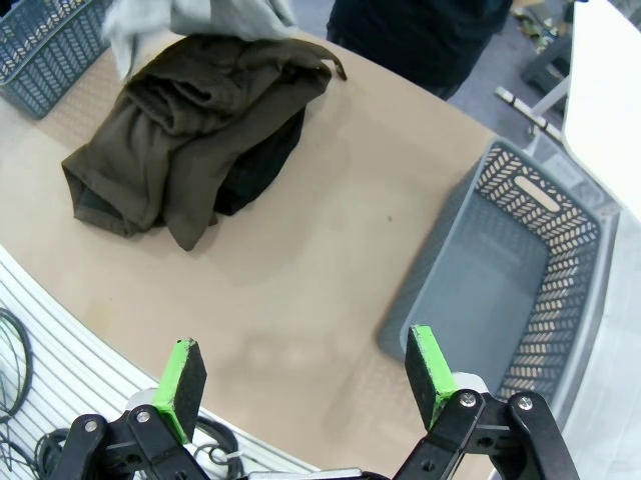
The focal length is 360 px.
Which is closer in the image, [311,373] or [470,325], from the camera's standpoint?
[311,373]

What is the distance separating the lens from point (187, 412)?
0.333 feet

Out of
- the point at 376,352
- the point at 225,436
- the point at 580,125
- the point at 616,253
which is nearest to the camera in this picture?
the point at 376,352

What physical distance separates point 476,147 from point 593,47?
2.483 ft

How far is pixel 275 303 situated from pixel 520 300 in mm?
362

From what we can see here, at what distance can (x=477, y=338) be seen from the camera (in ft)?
1.540

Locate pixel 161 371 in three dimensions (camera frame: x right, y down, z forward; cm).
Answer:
(-20.0, 16.0, 41.4)

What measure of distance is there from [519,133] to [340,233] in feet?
5.586

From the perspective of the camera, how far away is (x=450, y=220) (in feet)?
1.333

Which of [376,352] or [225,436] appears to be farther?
[225,436]

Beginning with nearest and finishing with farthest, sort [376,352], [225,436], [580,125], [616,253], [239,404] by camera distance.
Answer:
[239,404] → [376,352] → [225,436] → [580,125] → [616,253]

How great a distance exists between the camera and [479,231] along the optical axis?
0.510m

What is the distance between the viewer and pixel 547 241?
0.516 meters

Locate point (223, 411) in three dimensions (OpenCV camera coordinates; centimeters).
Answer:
(-11.9, 20.7, 41.1)

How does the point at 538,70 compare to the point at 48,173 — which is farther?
the point at 538,70

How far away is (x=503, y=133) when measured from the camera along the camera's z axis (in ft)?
5.498

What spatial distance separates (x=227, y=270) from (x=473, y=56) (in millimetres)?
626

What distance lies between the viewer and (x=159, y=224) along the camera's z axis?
0.457 meters

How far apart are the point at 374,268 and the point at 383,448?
9.56 inches

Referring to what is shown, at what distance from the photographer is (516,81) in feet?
5.966

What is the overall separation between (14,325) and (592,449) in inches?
49.97

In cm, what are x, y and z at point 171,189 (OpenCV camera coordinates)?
(-16.8, -6.4, 38.8)

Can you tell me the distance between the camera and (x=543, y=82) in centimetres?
175.8
